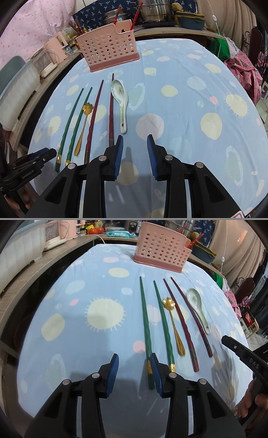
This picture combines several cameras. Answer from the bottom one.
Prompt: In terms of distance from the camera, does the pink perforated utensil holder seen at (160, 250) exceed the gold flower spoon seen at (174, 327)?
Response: Yes

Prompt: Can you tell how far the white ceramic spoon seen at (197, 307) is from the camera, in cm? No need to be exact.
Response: Around 22 centimetres.

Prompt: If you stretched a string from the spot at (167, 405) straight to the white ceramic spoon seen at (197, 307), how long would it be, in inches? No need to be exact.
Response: They're about 9 inches apart.

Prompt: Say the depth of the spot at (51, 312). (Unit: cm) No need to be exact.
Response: It's roughly 15 centimetres from the lens.

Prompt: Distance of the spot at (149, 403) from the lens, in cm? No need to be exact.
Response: I'd estimate 11 centimetres.

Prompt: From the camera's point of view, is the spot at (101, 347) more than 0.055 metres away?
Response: Yes

